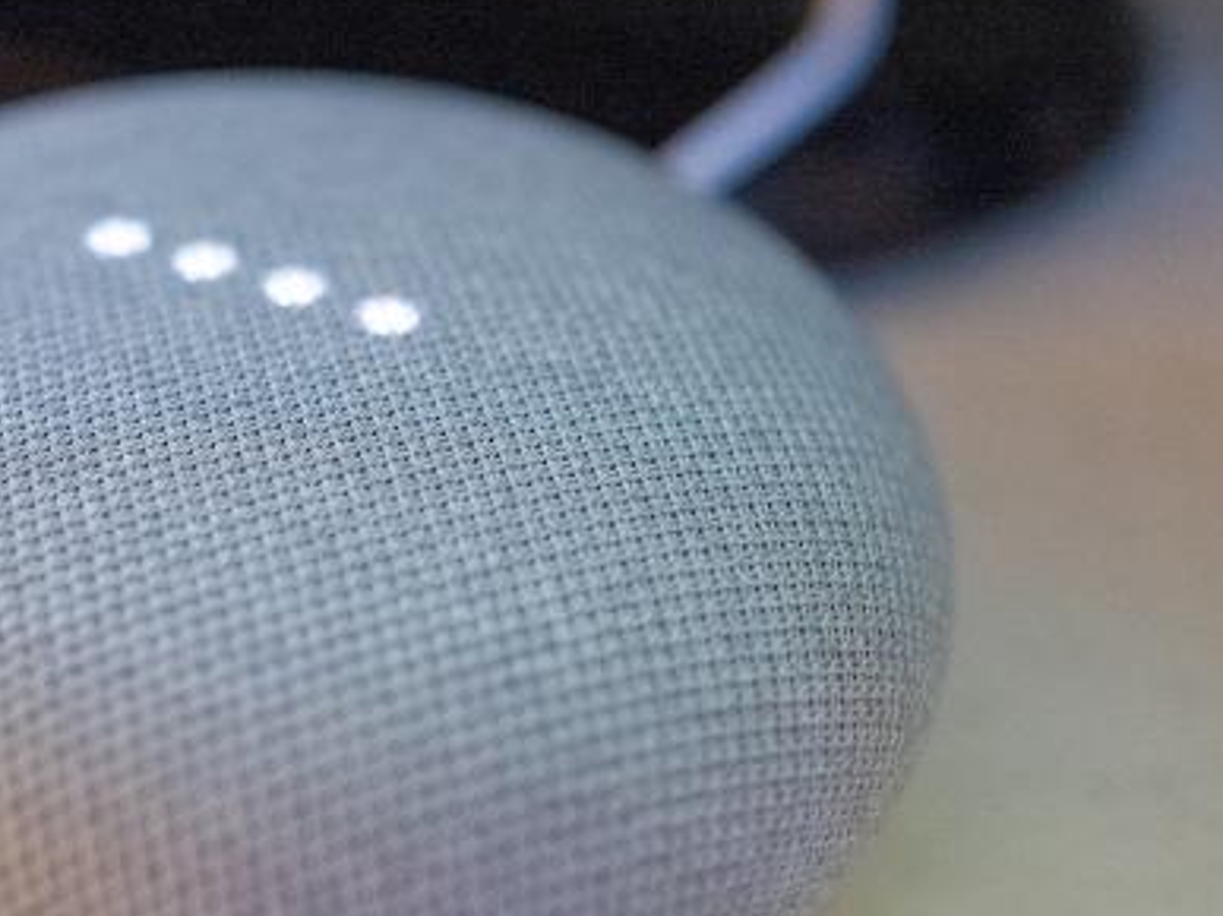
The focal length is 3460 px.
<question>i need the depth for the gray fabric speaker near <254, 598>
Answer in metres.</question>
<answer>About 0.233m.</answer>
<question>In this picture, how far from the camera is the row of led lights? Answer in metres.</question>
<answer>About 0.262m.</answer>
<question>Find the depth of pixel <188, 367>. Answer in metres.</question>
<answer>About 0.249m.</answer>
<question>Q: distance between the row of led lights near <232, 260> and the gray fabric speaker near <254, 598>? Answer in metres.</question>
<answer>About 0.038m.</answer>
